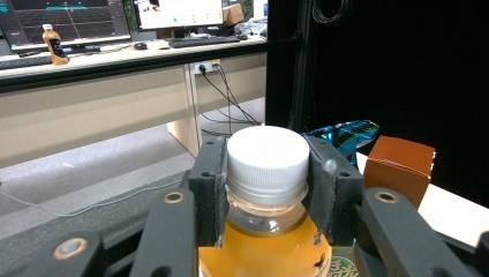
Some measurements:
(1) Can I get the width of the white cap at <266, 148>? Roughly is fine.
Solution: 27 mm
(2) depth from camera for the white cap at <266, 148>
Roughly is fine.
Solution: 87 mm
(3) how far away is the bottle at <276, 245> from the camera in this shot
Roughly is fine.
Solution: 80 mm
